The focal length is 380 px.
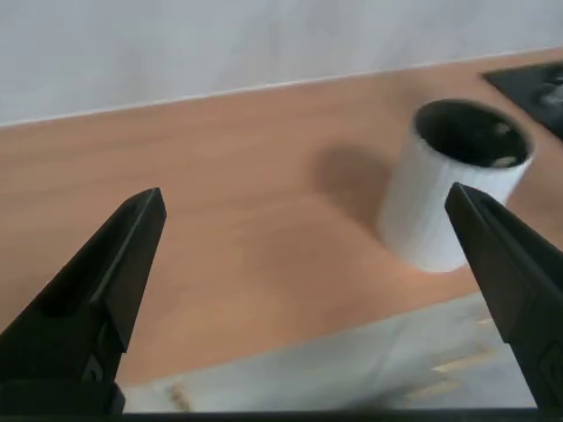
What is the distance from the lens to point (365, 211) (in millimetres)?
614

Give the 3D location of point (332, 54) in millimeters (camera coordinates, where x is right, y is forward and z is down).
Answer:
(113, 863, -351)

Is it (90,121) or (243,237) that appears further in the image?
(90,121)

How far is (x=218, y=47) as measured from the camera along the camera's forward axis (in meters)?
0.770

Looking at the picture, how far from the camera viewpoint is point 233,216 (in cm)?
59.6

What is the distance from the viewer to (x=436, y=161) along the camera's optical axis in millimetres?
420

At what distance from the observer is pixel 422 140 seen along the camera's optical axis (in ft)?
1.440

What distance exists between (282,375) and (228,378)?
7.05 inches

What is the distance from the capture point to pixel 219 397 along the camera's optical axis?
1.979 feet

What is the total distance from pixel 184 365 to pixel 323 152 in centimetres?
43.0

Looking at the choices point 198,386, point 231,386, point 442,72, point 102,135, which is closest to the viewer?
point 198,386

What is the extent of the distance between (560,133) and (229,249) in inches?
28.30

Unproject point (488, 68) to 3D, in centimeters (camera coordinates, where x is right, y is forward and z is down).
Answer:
(51.5, 95.7, -35.5)

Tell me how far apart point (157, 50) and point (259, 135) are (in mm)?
257

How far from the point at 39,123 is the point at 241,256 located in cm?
50.2

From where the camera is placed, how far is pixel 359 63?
2.958ft

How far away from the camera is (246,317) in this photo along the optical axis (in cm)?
48.8

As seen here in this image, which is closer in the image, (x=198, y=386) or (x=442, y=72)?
(x=198, y=386)

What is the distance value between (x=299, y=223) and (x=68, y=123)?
49.6 cm

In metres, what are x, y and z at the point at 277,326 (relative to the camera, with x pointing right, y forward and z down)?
(-0.006, 0.482, 0.146)

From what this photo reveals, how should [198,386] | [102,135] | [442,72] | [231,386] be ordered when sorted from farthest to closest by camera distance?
[442,72]
[102,135]
[231,386]
[198,386]

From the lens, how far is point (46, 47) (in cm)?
67.2

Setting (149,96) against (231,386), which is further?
(149,96)
